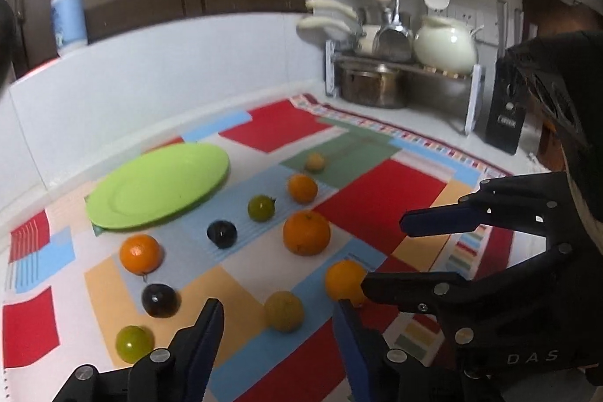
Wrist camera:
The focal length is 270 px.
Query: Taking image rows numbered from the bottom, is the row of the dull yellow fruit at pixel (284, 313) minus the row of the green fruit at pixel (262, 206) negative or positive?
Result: negative
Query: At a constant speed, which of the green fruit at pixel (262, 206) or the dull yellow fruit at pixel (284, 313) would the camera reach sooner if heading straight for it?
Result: the dull yellow fruit
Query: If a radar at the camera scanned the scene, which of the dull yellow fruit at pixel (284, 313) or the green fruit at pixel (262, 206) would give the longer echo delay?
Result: the green fruit
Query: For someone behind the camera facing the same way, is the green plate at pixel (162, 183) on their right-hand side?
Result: no
